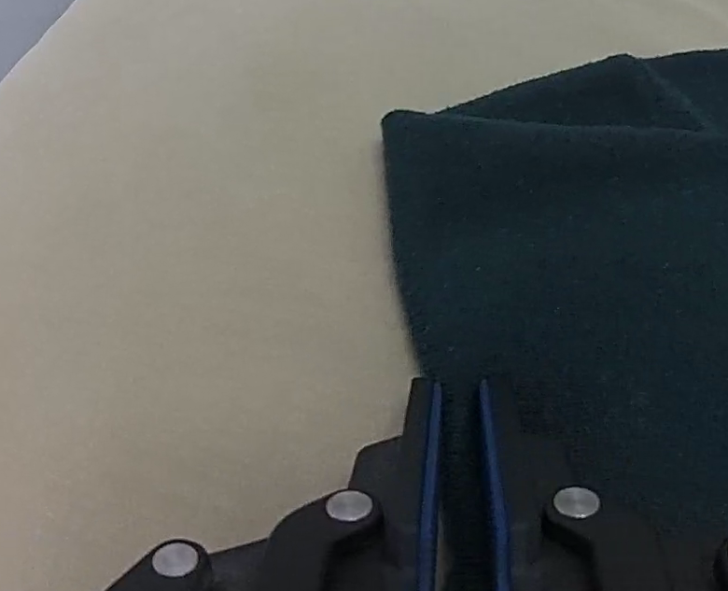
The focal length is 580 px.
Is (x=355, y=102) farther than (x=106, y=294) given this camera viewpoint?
Yes

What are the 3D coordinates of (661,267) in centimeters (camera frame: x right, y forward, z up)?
(6.9, 12.1, 0.6)

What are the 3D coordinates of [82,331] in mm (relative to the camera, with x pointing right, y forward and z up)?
(-81, 150, -12)

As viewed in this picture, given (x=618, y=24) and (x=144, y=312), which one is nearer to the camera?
(x=144, y=312)

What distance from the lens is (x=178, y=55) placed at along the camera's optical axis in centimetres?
23.4

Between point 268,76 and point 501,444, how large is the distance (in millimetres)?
170

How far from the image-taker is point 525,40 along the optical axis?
0.20 meters

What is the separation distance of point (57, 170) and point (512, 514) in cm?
20.4

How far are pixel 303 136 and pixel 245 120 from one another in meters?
0.03

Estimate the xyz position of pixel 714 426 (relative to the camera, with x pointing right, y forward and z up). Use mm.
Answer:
(69, 98, -28)

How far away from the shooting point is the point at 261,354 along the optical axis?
136 mm

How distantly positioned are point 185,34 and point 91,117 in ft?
0.21

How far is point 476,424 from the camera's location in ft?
0.36

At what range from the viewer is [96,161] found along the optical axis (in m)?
0.20

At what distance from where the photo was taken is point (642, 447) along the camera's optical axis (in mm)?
100

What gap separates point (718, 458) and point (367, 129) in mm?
140

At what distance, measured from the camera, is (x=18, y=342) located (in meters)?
0.15

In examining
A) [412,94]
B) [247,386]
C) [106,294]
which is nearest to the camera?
[247,386]

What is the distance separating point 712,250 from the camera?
12.0cm

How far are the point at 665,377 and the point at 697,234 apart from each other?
0.136ft

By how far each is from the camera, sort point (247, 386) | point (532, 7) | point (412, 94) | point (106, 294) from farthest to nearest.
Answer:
point (532, 7) > point (412, 94) > point (106, 294) > point (247, 386)

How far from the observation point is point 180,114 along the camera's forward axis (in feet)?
0.67

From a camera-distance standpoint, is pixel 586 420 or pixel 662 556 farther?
pixel 586 420
